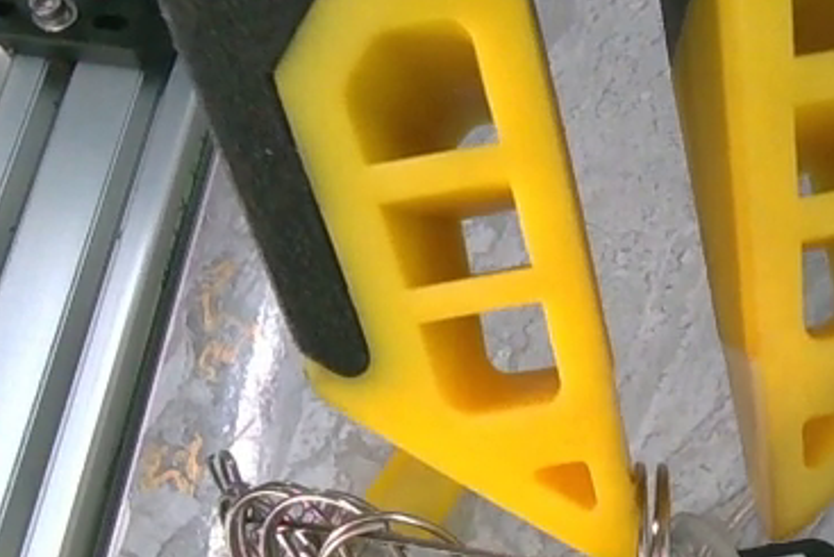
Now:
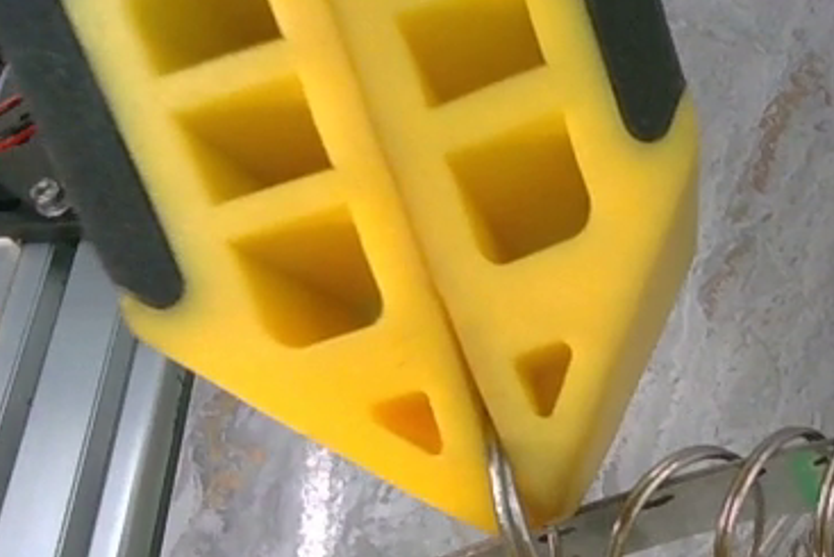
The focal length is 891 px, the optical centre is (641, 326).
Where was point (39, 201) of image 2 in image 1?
[38, 12]
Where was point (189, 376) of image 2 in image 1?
[188, 234]
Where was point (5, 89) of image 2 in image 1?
out of view
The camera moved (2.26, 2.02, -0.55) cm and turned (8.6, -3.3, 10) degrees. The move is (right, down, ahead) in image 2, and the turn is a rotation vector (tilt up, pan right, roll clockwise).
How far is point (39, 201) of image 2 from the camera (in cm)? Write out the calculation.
Same point in image 1: (38, 12)
Lens distortion: too large to triangulate
Estimated depth ≈ 29.9 cm
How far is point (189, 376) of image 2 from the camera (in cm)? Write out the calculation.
Same point in image 1: (188, 234)
Lens distortion: small
With the camera's turn undone = (188, 234) rotated by (-8.6, 3.3, -10) degrees = (252, 442)
Shift in y = 442 − 376 = 66 px
Pixels from centre = 442 − 326 = 116 px
Depth = (focal length × move down − pixels from centre × move ahead) / shift = (891 × 2.02 − 116 × (-0.55)) / 66 = (1799.82 − (-63.8)) / 66 = 1863.62 / 66 = 28.2 cm
